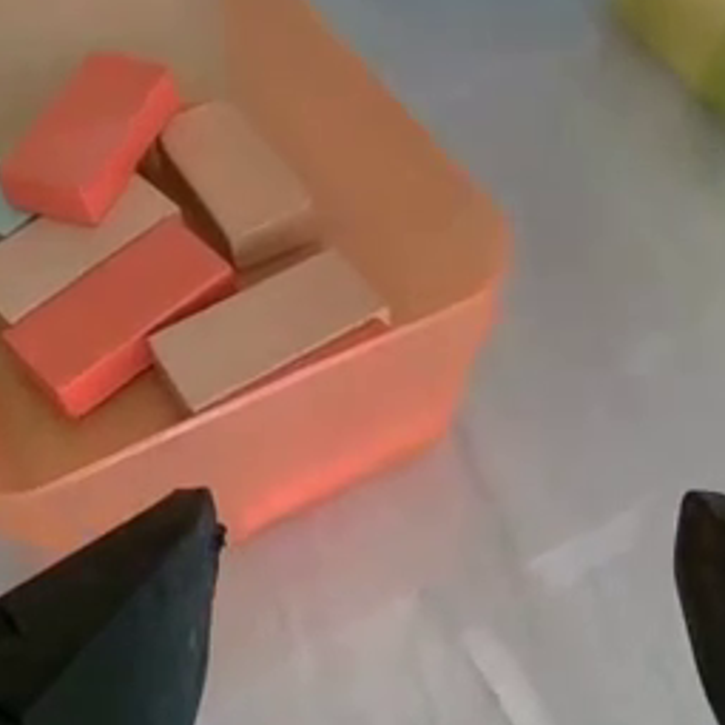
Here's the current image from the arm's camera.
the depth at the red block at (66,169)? Estimated at 26.6 cm.
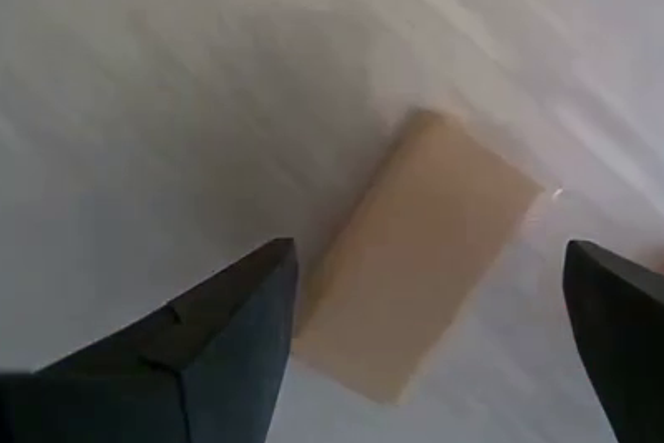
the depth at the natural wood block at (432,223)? Estimated at 12.1 cm.
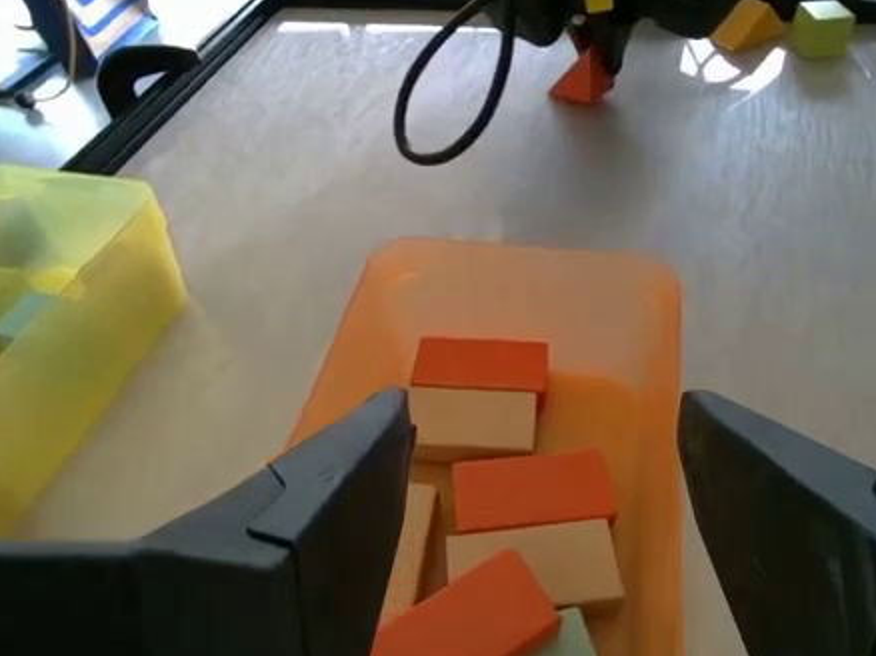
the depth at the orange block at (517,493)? Estimated at 24.6 cm.
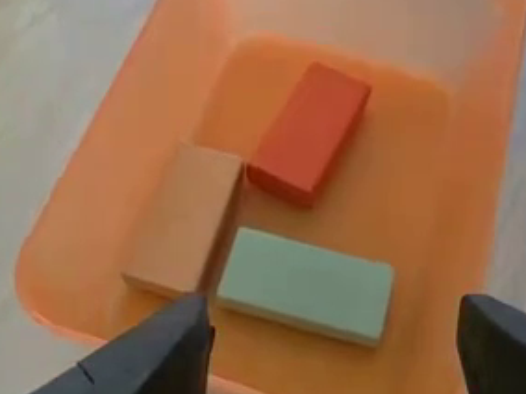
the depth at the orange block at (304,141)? Estimated at 23.9 cm.
